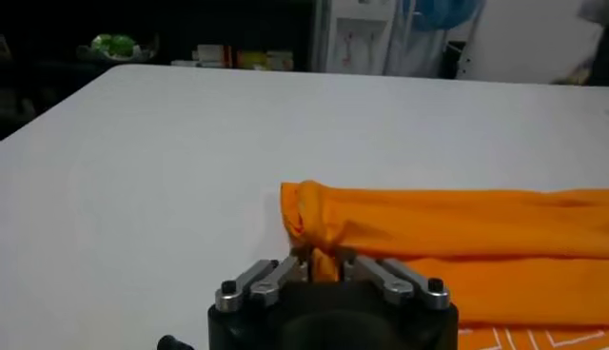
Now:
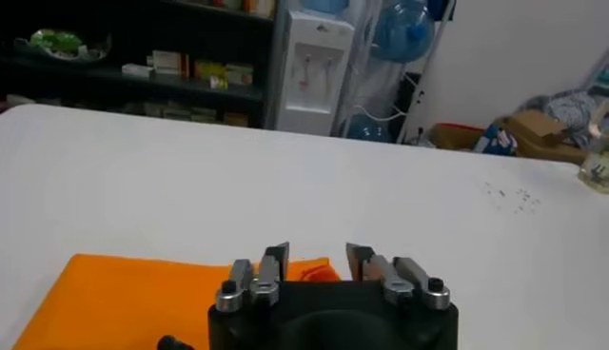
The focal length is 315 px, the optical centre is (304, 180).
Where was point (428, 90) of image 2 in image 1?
[475, 57]
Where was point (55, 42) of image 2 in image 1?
[112, 45]
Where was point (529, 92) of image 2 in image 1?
[587, 49]
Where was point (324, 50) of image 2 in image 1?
[366, 23]
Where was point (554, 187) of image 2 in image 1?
out of view
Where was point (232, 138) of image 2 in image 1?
[314, 80]
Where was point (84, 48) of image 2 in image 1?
[137, 47]
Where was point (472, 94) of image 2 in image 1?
[521, 59]
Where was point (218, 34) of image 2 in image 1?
[257, 23]
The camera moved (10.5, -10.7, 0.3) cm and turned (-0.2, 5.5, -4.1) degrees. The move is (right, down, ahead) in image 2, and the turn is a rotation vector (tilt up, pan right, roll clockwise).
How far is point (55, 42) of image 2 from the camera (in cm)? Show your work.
In image 1: (112, 45)
Lens distortion: small
Without the rotation = (112, 45) rotated by (0.2, -5.5, 4.1) degrees = (79, 19)
Parallax in x = 79 − 55 = 24 px
Pixels from centre = 79 − 304 = -225 px
Depth = (focal length × move right − pixels from centre × move ahead) ÷ parallax = (315 × 10.5 − (-225) × 0.3) ÷ 24 = (3307.5 − (-67.5)) ÷ 24 = 3375 ÷ 24 = 140.6 cm
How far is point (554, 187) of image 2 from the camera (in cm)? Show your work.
In image 1: out of view, so can't triangulate
Depth ≈ 64.0 cm
